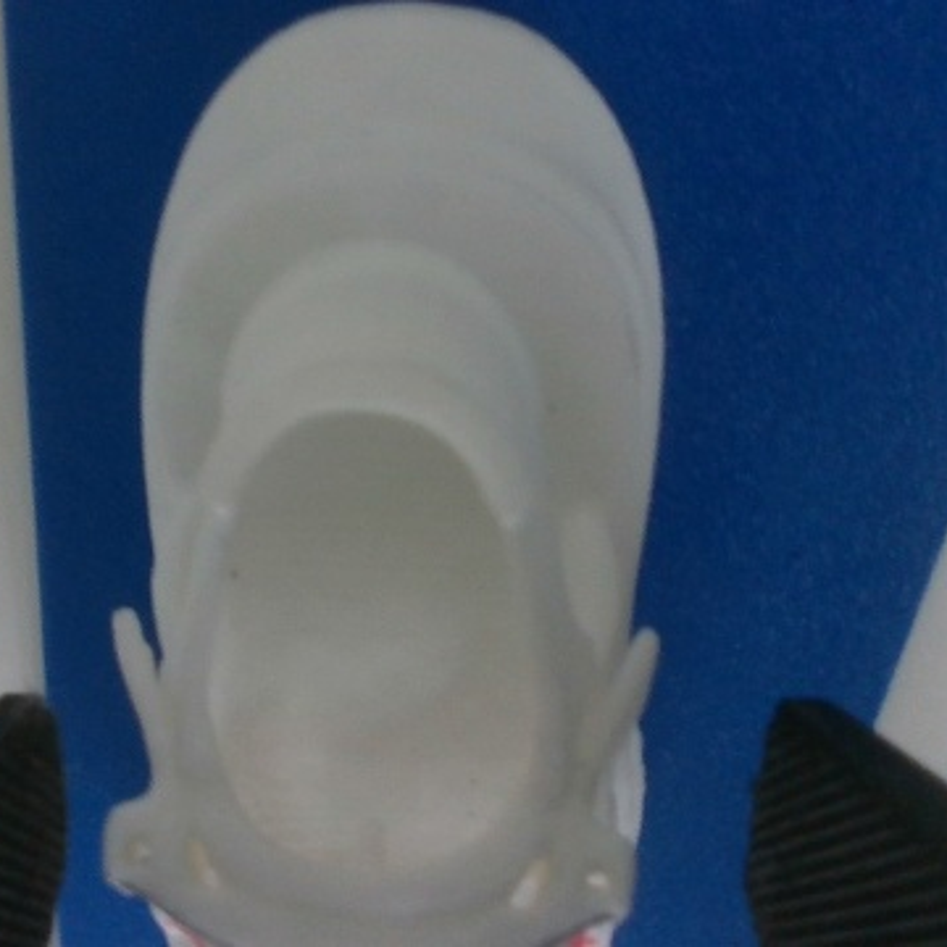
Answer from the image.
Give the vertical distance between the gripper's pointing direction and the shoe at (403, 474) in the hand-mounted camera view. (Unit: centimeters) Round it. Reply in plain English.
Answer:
A correction of 2 cm up.
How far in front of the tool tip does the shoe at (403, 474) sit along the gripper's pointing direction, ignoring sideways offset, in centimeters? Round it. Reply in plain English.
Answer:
I'd say 3 cm.
